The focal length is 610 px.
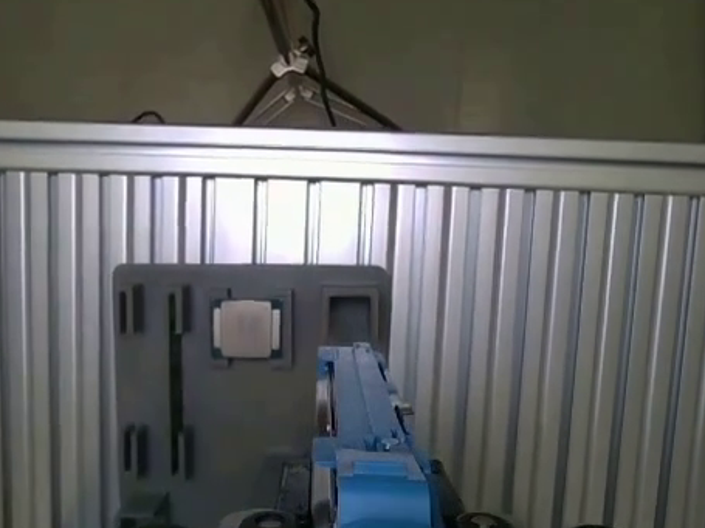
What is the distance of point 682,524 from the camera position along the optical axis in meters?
0.473

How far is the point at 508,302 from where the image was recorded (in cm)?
46.3

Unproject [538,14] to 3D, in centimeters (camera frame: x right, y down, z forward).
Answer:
(36.5, -49.0, 126.2)

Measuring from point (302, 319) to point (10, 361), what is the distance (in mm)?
233

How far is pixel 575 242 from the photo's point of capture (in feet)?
1.520

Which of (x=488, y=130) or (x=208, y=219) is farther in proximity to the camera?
(x=488, y=130)

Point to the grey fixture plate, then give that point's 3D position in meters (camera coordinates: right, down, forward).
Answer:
[154,395], at (-0.152, 0.101, 0.454)

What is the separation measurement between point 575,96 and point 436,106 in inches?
10.95

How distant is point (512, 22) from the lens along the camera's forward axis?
1260 millimetres

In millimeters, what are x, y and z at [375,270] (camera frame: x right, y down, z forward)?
(17, 5, 454)

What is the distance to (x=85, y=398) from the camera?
46.0 cm

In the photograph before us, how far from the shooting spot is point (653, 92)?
4.171ft

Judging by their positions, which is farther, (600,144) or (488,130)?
(488,130)

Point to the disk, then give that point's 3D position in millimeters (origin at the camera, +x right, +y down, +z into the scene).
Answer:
(361, 411), at (3, 42, 174)

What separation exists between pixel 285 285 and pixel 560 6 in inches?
42.03

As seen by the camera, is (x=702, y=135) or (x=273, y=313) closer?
(x=273, y=313)

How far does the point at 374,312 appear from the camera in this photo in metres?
0.438

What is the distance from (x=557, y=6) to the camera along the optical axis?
1263 mm

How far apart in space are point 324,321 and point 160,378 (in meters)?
0.134
